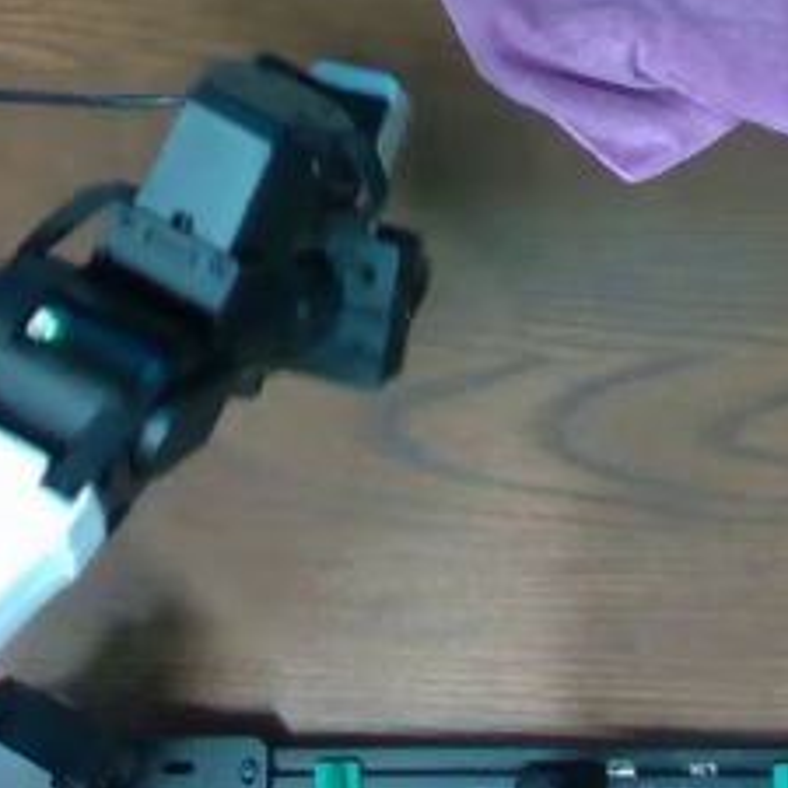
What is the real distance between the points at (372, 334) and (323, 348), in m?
0.023
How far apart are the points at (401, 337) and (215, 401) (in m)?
0.157
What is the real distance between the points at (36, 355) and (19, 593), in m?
0.071
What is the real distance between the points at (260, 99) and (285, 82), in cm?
3.8
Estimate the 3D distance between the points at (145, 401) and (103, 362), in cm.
1.9
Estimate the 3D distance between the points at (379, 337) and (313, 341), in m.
0.029
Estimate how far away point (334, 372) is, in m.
0.662
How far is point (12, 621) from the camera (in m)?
0.481
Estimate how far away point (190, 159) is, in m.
0.535
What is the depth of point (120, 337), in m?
0.499
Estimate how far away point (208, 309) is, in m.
0.541
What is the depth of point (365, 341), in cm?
65.6
